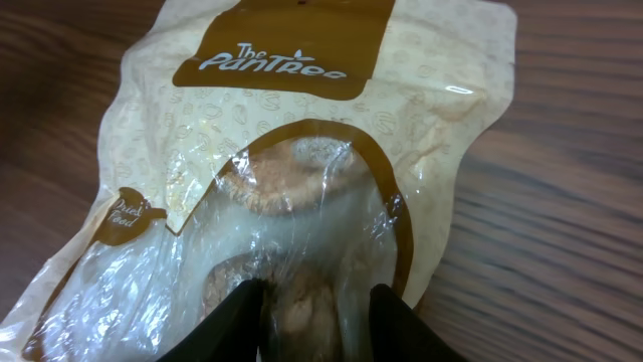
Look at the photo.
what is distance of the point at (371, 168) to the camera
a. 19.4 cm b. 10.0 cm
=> b.
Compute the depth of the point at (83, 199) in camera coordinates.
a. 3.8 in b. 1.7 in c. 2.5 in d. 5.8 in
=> d.
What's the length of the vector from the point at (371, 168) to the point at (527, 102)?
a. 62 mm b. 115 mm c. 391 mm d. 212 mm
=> a.
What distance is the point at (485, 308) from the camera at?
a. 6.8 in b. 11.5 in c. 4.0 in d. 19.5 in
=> c.
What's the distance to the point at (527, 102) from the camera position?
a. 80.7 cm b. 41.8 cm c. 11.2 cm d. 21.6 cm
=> c.
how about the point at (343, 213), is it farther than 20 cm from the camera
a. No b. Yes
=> a.
